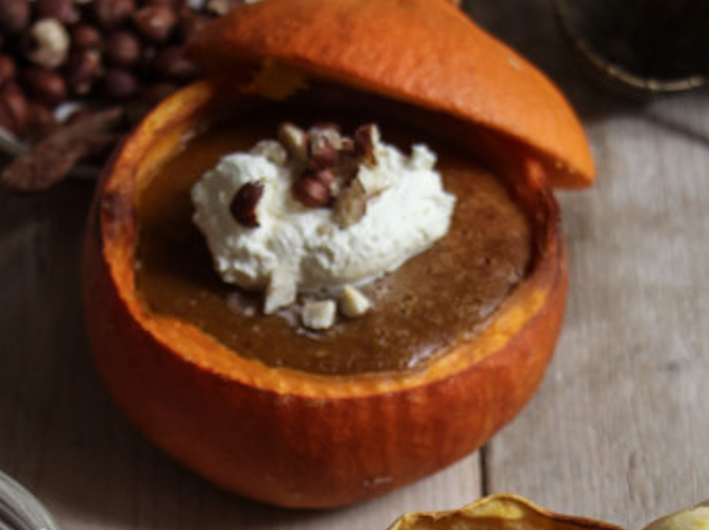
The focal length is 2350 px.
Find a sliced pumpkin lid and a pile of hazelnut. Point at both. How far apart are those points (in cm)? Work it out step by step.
Sliced pumpkin lid: at (405, 50), depth ~ 72.6 cm
Pile of hazelnut: at (83, 46), depth ~ 82.6 cm
Offset across the image ~ 11.6 cm
Depth offset = 82.6 - 72.6 = 10.0 cm
Distance = sqrt(offset across the image**2 + depth offset**2) = sqrt(11.6**2 + 10.0**2) = 15.3 cm
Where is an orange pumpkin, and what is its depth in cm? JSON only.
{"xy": [356, 407], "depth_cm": 69.8}
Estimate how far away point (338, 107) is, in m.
0.764
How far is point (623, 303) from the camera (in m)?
0.814
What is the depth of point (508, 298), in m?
0.725
